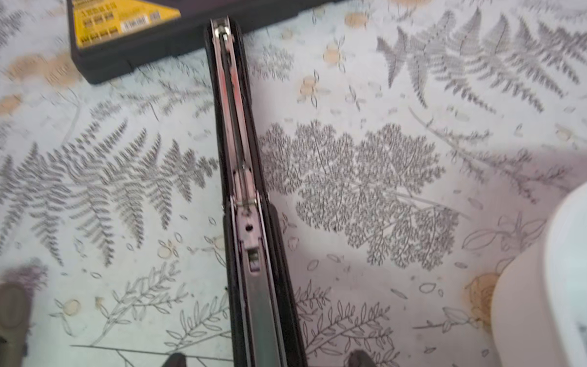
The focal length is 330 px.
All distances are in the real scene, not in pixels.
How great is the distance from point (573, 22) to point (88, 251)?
37.6 centimetres

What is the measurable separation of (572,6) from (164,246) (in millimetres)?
347

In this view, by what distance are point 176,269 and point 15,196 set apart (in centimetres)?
12.7

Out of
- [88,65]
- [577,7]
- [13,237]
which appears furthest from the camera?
[577,7]

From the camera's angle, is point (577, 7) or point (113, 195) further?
point (577, 7)

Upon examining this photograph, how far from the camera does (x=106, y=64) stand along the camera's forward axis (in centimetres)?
23.8

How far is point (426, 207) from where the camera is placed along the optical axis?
0.198 meters

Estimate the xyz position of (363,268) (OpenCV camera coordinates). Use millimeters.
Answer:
(37, 43, 182)

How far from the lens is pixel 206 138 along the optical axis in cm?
22.3

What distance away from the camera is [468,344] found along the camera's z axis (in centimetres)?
16.5

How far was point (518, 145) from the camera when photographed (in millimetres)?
217

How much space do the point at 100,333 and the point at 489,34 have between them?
0.324m

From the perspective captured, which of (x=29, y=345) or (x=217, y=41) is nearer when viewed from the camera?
(x=29, y=345)

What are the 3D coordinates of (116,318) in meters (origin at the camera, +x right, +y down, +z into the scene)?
(-0.097, 0.068, 0.171)

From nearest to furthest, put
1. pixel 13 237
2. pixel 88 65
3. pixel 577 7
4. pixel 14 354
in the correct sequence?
pixel 14 354
pixel 13 237
pixel 88 65
pixel 577 7

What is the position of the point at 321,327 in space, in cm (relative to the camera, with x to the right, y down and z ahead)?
(1.3, 6.9, 16.9)

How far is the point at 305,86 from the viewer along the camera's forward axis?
24.3 centimetres

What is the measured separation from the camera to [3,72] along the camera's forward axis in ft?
0.848

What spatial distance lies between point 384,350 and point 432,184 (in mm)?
94

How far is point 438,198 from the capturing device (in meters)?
0.201

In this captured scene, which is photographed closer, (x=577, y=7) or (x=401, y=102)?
(x=401, y=102)

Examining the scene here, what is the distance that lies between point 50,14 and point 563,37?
0.431m

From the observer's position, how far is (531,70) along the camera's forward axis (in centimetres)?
24.5
